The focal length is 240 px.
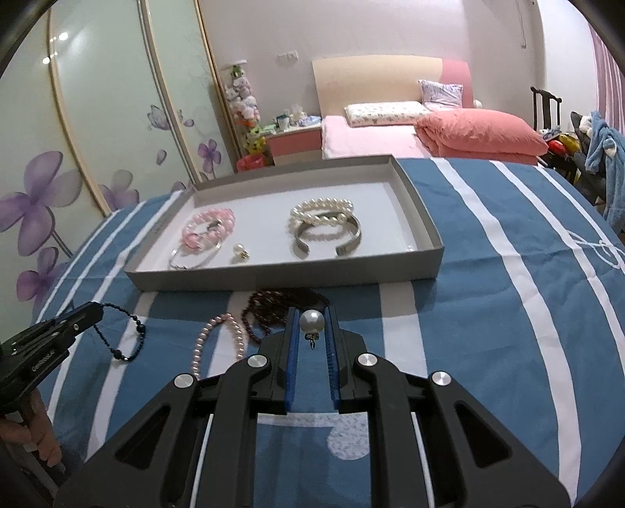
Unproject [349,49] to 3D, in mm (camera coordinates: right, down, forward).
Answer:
(315, -1765, 1502)

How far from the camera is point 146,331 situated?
0.194 metres

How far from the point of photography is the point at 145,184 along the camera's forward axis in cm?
106.2

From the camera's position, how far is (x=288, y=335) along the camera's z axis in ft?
0.314

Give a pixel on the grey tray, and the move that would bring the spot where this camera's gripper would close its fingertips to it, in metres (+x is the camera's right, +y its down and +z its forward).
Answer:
[289, 275], offset (-0.019, -0.019, 0.061)

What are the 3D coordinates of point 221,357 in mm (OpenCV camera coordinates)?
(-71, 81, 167)

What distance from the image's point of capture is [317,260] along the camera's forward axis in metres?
0.177

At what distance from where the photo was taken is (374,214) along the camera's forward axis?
0.871 ft

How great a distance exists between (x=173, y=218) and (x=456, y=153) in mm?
1172

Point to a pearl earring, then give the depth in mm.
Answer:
(311, 322), 117 mm

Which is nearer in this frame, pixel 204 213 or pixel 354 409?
pixel 354 409

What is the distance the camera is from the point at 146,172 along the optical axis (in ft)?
3.462

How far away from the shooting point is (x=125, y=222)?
0.419 metres

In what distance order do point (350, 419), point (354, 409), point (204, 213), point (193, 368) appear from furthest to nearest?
point (204, 213) → point (193, 368) → point (350, 419) → point (354, 409)

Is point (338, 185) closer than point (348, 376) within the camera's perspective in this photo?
No

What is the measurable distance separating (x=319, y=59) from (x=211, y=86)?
0.981 meters

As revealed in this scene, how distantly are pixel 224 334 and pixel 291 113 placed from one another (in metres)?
2.199

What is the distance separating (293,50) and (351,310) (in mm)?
2275

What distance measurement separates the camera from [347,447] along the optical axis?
10.8cm
